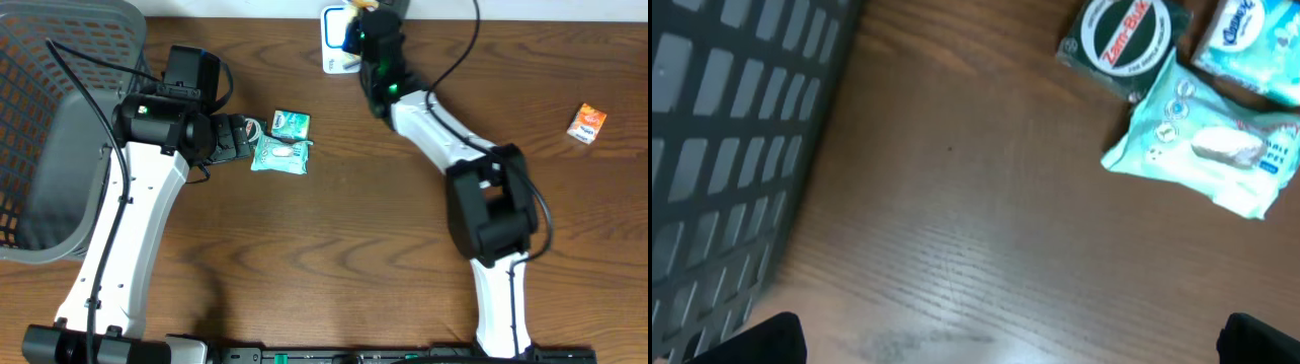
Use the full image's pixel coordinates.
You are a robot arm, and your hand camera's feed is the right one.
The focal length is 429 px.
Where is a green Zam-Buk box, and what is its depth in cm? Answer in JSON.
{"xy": [1122, 33], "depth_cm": 26.6}
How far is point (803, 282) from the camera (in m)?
0.32
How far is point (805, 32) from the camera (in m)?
0.22
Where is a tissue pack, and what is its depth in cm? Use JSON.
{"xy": [1270, 36], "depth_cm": 25.8}
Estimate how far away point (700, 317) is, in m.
0.22
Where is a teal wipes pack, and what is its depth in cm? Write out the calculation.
Pixel: (1213, 149)
Edge pixels: (1136, 107), (1287, 182)
Size in pixels = √((1287 − 1136)² + (182 − 107)²) = 169 px
Physical size ≈ 10.3 cm
Depth = focal length × physical size / size in pixels = 429 × 10.3 / 169 = 26.1 cm
